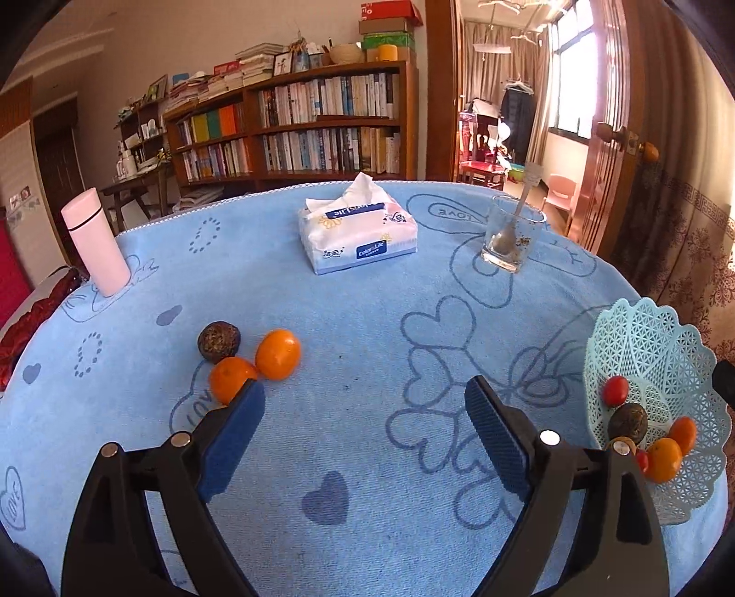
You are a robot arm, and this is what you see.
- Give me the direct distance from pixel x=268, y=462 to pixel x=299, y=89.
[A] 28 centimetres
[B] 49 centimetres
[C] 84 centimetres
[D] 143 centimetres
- D
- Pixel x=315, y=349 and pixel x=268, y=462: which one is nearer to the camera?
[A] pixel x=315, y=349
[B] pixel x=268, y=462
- B
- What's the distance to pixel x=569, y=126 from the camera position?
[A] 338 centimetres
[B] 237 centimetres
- B
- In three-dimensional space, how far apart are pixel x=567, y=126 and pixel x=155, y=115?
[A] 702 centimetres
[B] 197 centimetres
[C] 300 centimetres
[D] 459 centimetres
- D
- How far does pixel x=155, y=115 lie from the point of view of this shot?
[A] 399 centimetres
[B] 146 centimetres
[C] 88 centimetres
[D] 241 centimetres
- B
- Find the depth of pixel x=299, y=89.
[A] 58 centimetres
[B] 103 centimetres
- B
